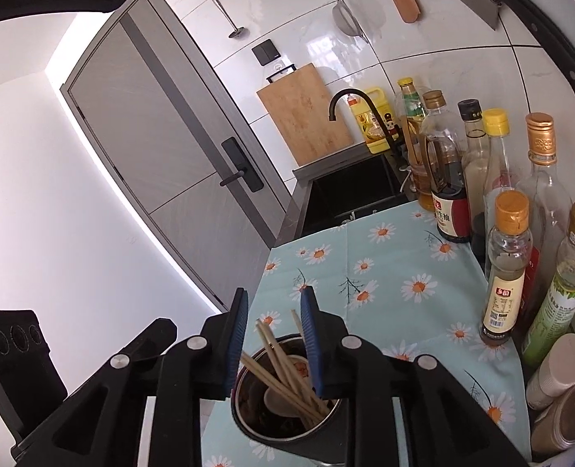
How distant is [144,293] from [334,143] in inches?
53.32

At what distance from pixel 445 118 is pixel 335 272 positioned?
0.352 meters

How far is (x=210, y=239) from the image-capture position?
1443 millimetres

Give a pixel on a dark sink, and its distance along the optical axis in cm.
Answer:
[354,194], 99.8 cm

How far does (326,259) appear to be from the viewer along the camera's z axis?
0.559m

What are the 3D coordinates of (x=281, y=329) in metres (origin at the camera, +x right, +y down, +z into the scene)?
(-0.010, 0.178, 0.451)

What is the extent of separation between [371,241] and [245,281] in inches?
47.06

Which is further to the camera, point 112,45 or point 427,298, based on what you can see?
point 112,45

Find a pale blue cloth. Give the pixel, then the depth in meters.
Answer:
[391, 273], 0.427 meters

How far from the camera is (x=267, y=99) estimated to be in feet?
2.969

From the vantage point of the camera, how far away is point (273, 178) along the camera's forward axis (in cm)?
114.6

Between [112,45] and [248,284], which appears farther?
[248,284]

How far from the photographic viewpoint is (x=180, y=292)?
63.33 inches

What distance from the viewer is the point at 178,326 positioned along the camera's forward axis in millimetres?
1506

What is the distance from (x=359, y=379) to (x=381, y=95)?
964 mm

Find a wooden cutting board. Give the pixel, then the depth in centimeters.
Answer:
(304, 113), 91.6 centimeters

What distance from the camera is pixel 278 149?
1.051 m

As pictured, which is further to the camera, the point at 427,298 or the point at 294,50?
the point at 294,50

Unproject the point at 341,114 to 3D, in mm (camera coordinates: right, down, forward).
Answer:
(213, -459, 897)

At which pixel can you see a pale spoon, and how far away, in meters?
[281, 399], 0.211 meters

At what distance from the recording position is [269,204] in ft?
4.051
